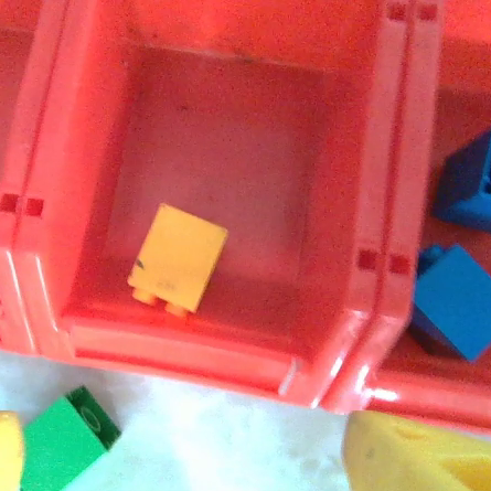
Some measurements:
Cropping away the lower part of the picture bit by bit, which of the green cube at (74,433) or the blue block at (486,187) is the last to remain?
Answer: the blue block
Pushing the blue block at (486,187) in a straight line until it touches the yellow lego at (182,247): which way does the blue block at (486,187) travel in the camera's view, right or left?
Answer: left
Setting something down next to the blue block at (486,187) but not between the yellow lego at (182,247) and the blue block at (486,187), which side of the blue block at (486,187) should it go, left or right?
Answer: right
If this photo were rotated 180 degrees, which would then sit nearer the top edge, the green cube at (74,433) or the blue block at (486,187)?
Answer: the green cube
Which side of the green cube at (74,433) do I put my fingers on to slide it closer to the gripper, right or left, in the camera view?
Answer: left
